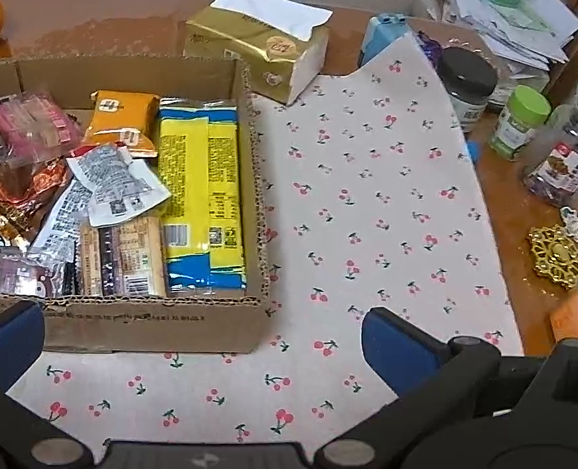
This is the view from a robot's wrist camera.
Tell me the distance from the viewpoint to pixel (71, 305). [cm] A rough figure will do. ~25 cm
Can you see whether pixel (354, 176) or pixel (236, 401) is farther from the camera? pixel (354, 176)
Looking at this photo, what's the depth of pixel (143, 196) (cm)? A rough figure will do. ~34 cm
